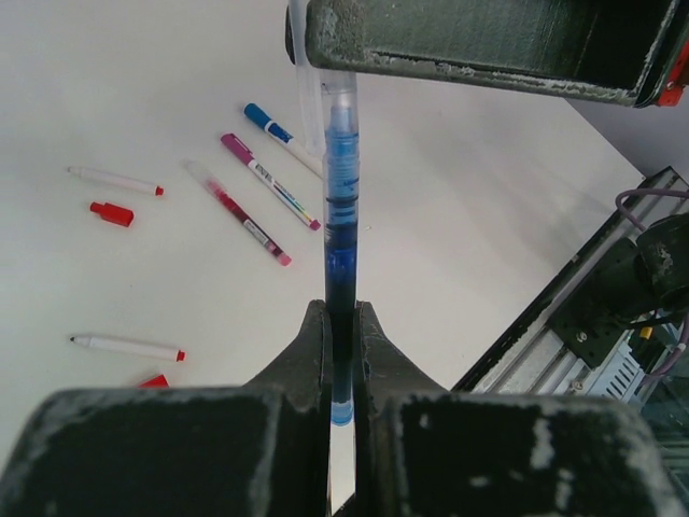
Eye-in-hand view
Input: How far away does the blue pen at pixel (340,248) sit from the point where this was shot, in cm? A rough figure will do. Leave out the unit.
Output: 12
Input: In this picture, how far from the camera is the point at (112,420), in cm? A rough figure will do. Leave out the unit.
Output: 3
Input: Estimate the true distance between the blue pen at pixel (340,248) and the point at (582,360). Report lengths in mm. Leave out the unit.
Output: 440
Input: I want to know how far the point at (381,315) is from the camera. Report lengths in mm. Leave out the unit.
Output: 413
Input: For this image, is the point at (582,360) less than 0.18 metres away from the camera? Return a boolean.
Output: False
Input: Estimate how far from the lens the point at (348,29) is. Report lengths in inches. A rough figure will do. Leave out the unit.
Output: 3
